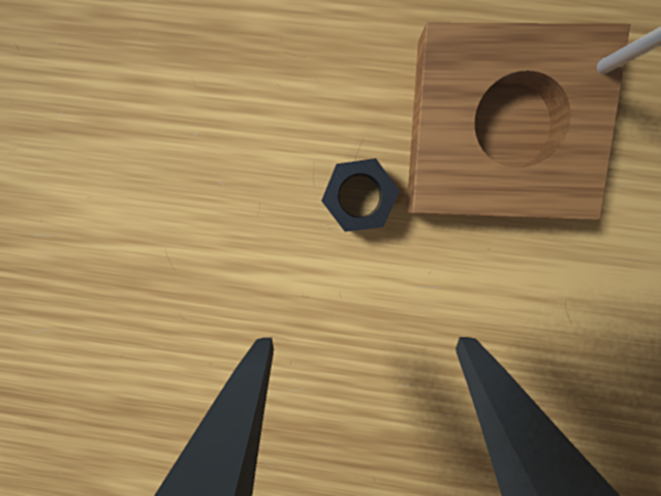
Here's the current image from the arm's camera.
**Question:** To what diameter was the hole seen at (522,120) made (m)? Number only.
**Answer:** 0.04

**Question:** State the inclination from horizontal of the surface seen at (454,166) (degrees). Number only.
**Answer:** 0

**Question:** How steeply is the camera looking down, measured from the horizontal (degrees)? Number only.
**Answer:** 81

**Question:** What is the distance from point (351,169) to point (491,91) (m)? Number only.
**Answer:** 0.08

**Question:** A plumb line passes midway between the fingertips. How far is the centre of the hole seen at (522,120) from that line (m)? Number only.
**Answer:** 0.11

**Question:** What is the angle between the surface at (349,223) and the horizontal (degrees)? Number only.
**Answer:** 1

